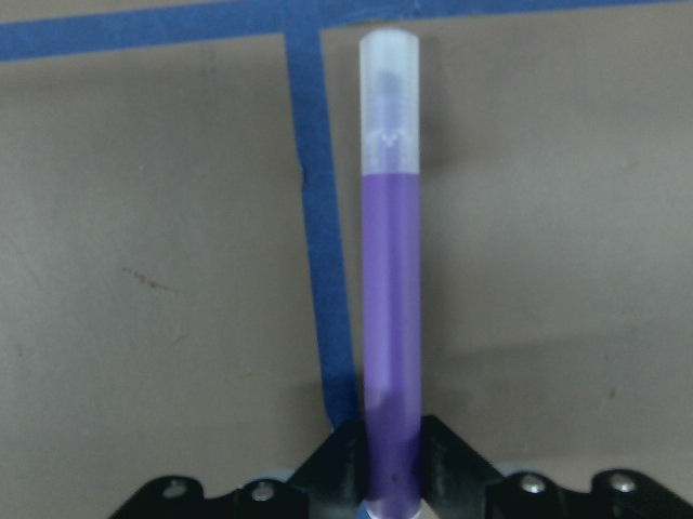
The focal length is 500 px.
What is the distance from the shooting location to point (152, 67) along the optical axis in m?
0.140

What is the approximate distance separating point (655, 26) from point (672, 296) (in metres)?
0.081

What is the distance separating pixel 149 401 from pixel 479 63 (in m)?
0.138

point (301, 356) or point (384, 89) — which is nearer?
point (384, 89)

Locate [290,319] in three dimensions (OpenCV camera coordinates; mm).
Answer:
(-17, 17, 148)

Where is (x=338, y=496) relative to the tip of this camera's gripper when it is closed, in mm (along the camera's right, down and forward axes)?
(-15, -5, -48)

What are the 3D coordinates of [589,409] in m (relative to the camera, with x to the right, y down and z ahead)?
(0.074, 0.046, 0.155)

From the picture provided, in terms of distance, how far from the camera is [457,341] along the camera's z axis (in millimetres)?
151

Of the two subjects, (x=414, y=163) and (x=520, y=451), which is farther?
(x=520, y=451)

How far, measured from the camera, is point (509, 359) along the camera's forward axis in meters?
0.153

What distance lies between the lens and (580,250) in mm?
151

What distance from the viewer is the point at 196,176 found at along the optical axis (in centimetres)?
14.4

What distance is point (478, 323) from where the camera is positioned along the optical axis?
0.151 m

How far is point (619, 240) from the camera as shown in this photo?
151 mm

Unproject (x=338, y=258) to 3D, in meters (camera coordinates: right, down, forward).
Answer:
(-0.003, -0.001, 0.147)

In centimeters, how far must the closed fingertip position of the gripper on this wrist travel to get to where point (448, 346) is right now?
3.7

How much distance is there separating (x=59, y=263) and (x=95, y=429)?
0.050 metres

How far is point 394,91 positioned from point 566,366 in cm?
9.7

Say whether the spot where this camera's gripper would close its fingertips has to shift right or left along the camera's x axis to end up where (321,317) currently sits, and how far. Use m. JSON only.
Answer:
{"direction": "left", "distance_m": 0.021}

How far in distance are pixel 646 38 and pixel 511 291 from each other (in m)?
0.084

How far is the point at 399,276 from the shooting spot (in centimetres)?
12.9

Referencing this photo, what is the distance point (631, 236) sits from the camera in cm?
15.2

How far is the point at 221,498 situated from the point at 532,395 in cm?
9.8
